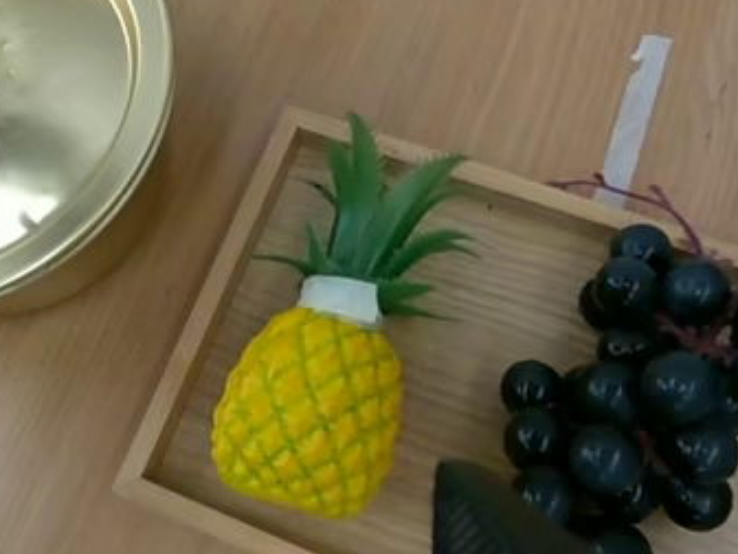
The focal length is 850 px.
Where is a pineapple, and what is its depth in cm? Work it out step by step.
Location: (304, 436)
Edge pixels: (277, 503), (390, 186)
Apparent size = √((390 - 277)² + (503 - 186)²) = 337 px
Real size ≈ 10.9 cm
Depth = focal length × real size / apparent size = 850 × 10.9 / 337 = 27.5 cm
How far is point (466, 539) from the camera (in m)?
0.101
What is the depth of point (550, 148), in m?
0.344
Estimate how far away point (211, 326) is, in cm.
31.7
